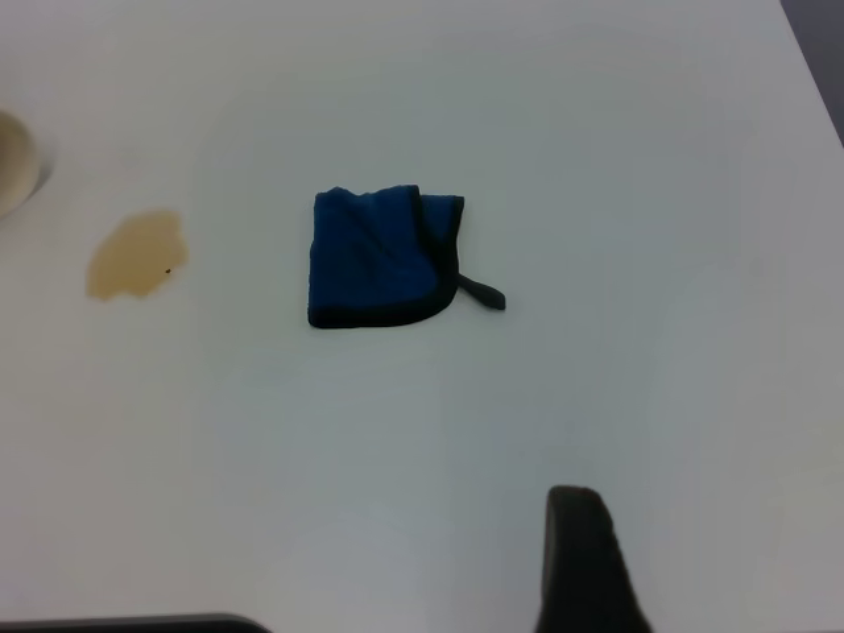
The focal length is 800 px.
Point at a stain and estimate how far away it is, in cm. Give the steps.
Location: (136, 255)
Edge pixels: (90, 260), (188, 248)
Apparent size = sqrt((188 - 90)^2 + (260 - 248)^2) = 99 px
Real size: about 7.2 cm
Distance = focal length * real size / apparent size = 800 * 7.2 / 99 = 58.2 cm
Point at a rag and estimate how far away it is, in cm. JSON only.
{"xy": [383, 257], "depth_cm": 57.8}
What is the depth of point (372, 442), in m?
0.502
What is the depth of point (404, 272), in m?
0.570
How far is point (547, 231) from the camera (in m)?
0.591
